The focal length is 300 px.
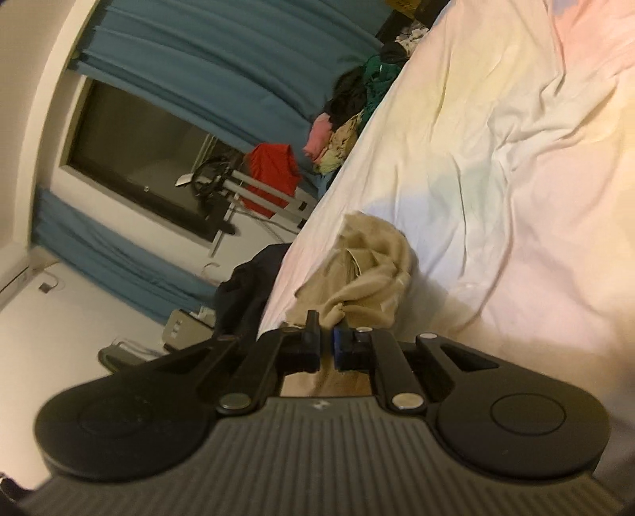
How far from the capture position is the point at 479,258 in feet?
0.830

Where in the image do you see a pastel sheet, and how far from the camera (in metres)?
(495, 179), 0.263 metres

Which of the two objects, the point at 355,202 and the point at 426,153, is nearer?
the point at 426,153

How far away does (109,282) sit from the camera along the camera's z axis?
176.0 centimetres

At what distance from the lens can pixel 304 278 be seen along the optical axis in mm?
638

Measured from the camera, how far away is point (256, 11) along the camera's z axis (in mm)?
1238

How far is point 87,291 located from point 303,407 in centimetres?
241.6

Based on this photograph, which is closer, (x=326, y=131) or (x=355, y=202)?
(x=355, y=202)

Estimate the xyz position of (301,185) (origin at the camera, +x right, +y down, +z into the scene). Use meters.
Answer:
(-0.120, -0.340, 1.610)

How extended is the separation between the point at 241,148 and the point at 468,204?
1441 mm

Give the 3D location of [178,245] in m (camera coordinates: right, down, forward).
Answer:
(-0.999, -0.007, 1.867)

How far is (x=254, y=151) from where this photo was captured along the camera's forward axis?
4.263 ft

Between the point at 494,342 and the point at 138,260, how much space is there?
212.3 cm

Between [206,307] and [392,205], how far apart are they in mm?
1806

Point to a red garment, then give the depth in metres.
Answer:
[273,170], 1.344 metres

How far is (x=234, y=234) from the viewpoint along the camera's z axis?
6.159ft

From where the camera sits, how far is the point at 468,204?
11.84 inches

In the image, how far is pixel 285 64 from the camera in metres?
1.397

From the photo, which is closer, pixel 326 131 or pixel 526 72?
pixel 526 72
